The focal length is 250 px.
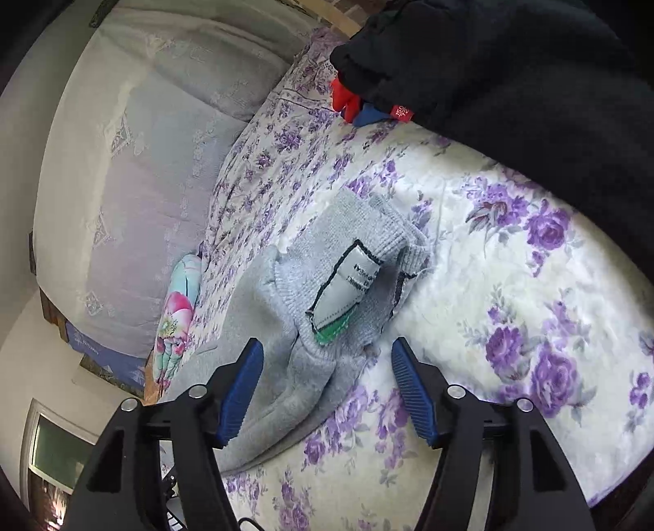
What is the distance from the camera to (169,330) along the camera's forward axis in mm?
675

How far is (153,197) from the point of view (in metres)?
0.774

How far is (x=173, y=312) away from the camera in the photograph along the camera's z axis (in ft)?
2.374

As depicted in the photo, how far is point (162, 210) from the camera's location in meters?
0.817

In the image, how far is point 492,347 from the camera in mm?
72

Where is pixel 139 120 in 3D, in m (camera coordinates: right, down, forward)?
(-0.673, -0.563, 0.569)

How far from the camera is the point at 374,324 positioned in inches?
4.54

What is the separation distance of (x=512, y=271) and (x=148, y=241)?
1.159 m

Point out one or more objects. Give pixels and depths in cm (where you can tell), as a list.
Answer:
- black garment (511, 82)
- white care label (348, 286): 10.5 cm

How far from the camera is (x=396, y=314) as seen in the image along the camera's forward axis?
0.371 feet

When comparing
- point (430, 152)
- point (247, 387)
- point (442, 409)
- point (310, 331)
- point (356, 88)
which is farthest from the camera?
point (356, 88)

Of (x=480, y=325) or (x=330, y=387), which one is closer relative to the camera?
(x=480, y=325)

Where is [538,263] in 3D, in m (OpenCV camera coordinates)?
(0.073, -0.005, 0.066)

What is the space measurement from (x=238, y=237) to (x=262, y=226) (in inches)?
10.40

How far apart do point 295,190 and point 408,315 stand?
348mm

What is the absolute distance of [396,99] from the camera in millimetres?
145

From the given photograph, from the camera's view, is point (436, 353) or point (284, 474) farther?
point (284, 474)

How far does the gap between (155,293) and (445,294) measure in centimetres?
127.8
